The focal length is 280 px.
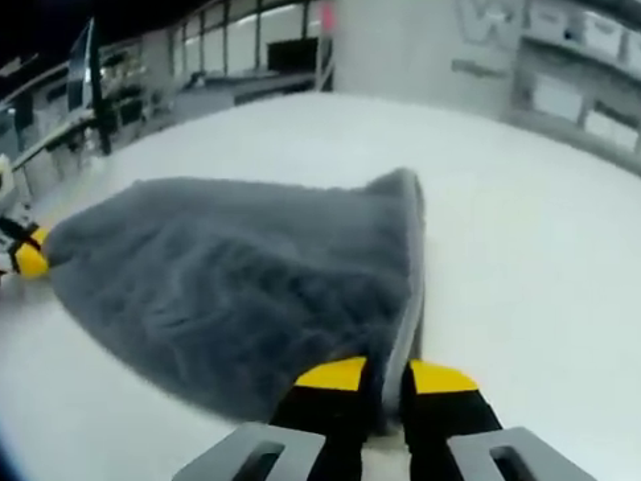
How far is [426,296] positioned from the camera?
0.172 meters

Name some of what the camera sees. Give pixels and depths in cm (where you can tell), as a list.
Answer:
- wide white table (572,287): 15.5 cm
- towel (235,280)

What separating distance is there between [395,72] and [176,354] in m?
2.706

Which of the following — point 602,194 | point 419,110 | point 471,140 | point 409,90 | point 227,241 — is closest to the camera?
point 227,241

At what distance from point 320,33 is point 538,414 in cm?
289.9

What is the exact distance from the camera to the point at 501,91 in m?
1.723

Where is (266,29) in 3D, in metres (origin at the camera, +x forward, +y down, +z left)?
(3.444, -3.233, 1.036)

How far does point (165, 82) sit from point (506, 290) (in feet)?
20.291

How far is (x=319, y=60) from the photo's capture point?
232.2cm

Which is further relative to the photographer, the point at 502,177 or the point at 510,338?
the point at 502,177

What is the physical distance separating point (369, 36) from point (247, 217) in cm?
270.9

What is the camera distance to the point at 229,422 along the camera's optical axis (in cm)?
10.8

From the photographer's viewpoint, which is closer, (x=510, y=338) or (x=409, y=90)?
(x=510, y=338)

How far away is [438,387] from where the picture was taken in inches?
3.05

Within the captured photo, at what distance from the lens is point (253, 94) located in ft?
6.780

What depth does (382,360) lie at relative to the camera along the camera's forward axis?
0.101 metres

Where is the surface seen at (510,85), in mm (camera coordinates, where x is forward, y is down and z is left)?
(1638, -1290, -1481)

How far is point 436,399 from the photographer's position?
0.071m
